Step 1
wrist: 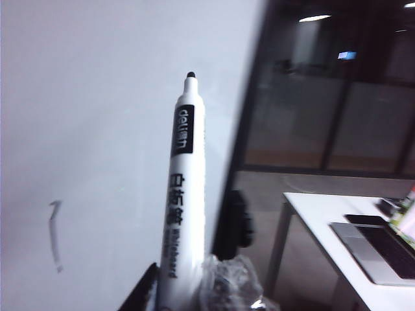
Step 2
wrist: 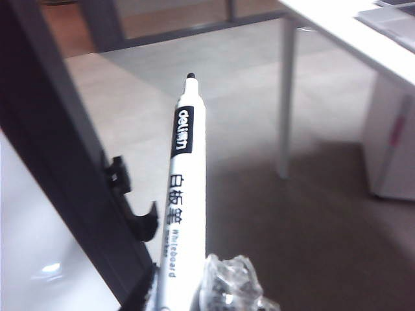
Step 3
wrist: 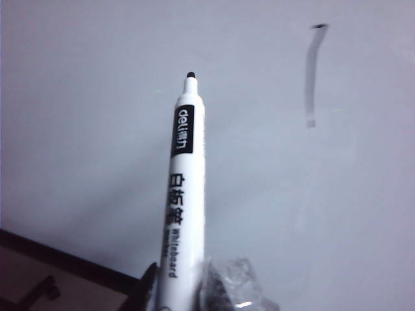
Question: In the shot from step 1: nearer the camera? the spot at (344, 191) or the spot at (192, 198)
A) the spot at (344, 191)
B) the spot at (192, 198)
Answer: B

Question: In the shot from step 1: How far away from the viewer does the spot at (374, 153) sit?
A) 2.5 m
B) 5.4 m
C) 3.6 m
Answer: C

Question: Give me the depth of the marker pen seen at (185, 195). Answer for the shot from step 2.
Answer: 0.1 m

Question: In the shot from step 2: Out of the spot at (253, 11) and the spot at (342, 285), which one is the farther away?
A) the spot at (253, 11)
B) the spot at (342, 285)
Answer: A

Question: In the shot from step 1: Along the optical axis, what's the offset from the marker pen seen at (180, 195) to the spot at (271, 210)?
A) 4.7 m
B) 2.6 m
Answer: B

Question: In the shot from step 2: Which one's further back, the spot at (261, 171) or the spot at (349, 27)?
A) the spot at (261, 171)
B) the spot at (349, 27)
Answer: A

